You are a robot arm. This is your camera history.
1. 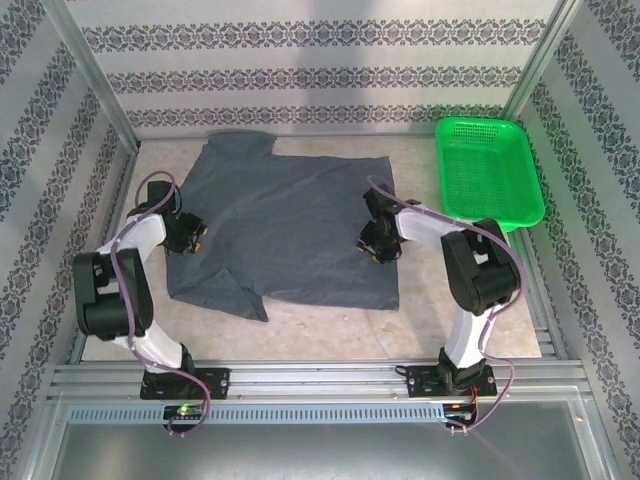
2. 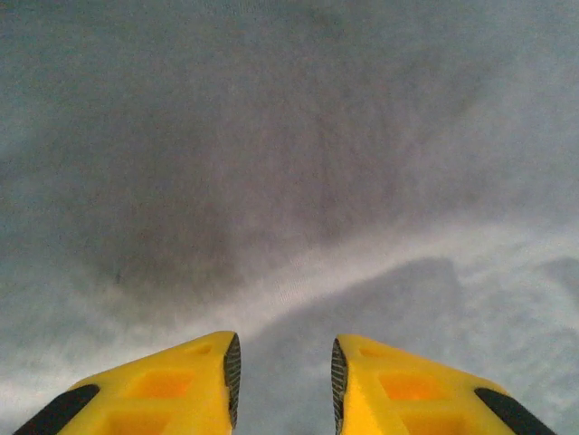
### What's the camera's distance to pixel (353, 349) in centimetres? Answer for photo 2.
8.0 centimeters

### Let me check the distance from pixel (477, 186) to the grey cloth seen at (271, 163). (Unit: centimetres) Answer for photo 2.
11.0 centimeters

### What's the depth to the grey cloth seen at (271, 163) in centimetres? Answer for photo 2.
12.4 centimeters

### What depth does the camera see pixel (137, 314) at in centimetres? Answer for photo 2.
12.4 centimeters

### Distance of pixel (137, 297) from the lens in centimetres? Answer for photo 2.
12.2 centimeters

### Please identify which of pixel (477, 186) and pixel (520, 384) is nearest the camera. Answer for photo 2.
pixel (477, 186)

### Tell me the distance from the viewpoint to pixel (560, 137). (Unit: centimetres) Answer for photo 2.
18.6 centimeters

